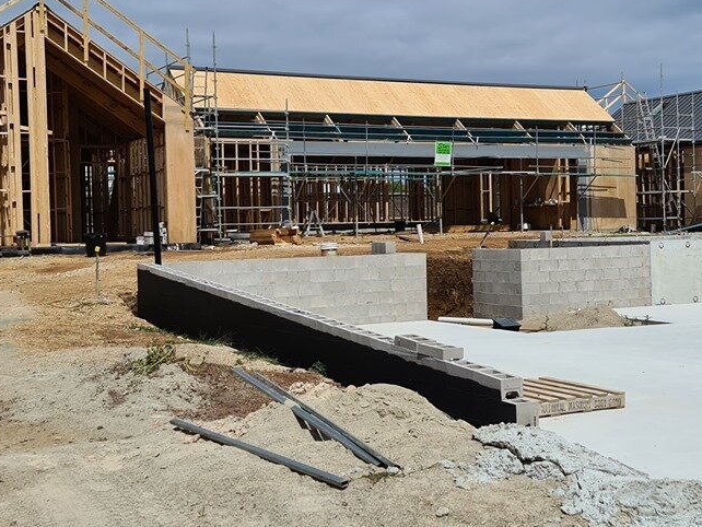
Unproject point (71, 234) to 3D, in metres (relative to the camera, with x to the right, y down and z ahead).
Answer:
(-7.65, -0.83, 29.30)

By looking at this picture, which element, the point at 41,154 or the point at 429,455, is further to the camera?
the point at 41,154

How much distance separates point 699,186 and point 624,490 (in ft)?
104

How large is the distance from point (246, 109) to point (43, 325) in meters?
17.3

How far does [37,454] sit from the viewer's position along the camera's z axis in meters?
7.72

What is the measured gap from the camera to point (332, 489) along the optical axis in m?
6.17

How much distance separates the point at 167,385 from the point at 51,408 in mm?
989

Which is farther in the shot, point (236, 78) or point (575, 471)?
point (236, 78)

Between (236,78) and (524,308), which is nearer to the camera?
(524,308)

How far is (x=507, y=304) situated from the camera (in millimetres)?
18138

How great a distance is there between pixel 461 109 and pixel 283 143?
755 centimetres

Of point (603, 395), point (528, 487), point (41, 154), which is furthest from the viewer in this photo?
point (41, 154)

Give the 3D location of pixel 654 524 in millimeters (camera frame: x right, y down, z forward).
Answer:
(1474, 1266, 4884)

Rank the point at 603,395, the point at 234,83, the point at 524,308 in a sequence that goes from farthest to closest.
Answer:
1. the point at 234,83
2. the point at 524,308
3. the point at 603,395

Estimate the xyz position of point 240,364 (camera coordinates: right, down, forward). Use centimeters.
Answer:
(-108, 99, 1035)

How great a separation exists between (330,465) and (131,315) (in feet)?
29.4

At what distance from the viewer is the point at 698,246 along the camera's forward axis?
1966cm

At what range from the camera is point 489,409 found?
794cm

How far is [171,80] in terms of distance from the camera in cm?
2609

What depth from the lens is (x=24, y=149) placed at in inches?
1013

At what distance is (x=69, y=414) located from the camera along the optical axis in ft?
29.5

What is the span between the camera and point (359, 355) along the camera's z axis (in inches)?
394

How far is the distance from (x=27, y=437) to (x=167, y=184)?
17637 millimetres
